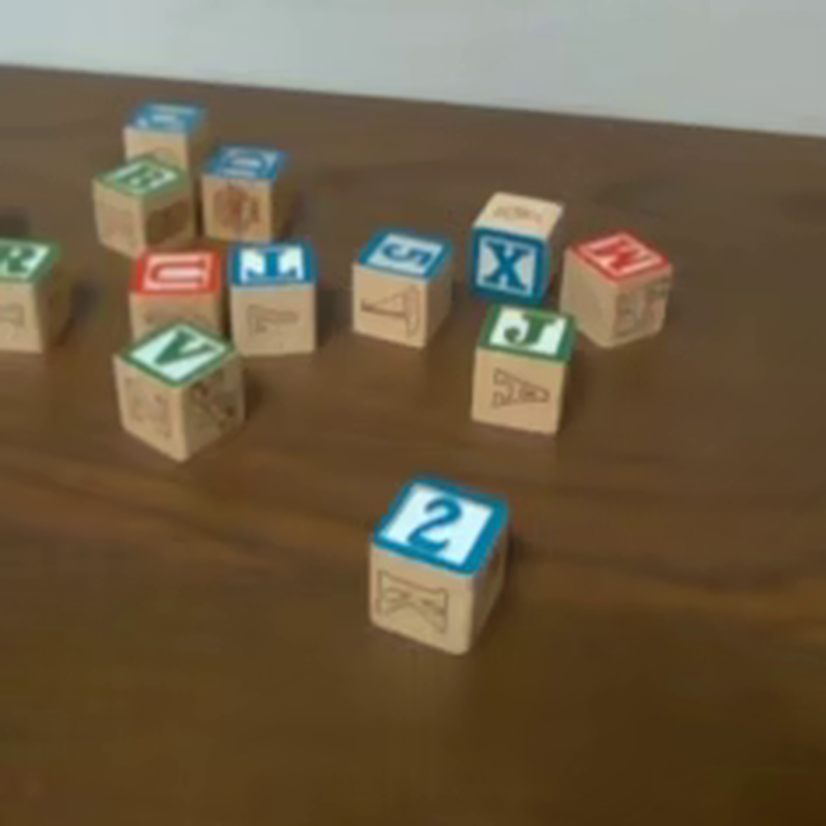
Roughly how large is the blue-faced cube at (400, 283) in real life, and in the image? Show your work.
Actual size ≈ 4.1 cm
Edges: (400, 232), (400, 341)
Size in pixels = 341 − 232 = 109 px
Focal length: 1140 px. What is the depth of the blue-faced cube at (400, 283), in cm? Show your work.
Distance from the camera = focal length × actual size / size in pixels = 1140 × 4.1 / 109 = 42.9 cm
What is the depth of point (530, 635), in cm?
31.2
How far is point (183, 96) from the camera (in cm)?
62.2
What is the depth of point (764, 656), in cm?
30.8
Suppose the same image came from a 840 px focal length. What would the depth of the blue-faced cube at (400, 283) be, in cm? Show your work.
Distance from the camera = focal length × actual size / size in pixels = 840 × 4.1 / 109 = 31.6 cm
